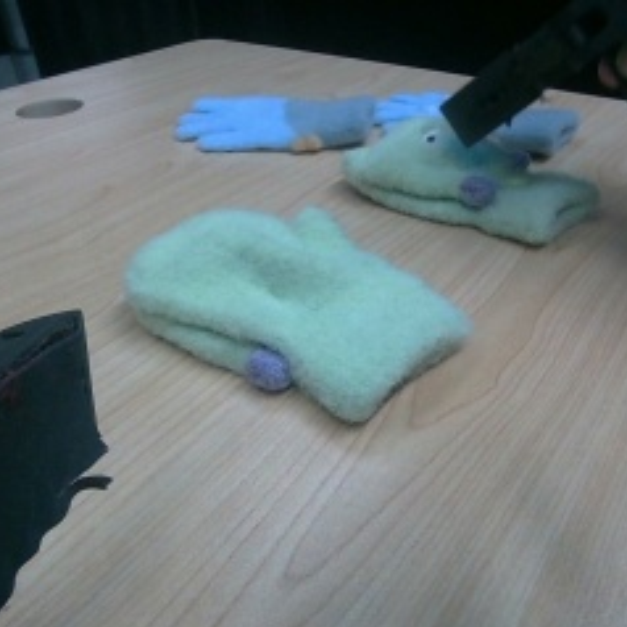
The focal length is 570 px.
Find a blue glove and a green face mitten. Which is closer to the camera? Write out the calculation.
Blue glove: pixel (233, 125), depth ≈ 37.0 cm
Green face mitten: pixel (256, 288), depth ≈ 19.8 cm
Depths: 19.8 < 37.0
Answer: green face mitten
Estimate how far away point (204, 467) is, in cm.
16.1
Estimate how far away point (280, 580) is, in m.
0.134
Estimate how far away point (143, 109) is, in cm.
43.2
